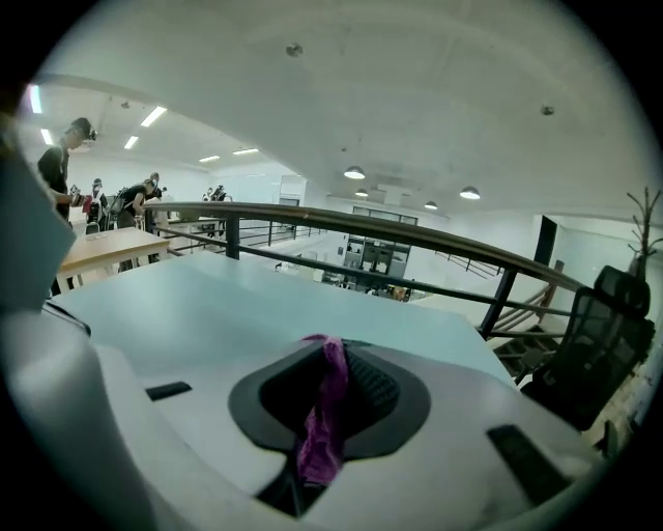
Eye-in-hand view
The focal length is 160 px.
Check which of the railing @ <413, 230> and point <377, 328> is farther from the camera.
Farther: the railing @ <413, 230>

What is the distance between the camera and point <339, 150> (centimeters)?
Depth: 380.9cm.

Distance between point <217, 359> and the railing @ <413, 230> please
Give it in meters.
About 0.664m.

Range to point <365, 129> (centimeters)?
Estimated at 285.0cm.

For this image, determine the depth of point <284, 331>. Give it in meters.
Approximately 0.319m.

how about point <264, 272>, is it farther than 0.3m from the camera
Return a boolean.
True

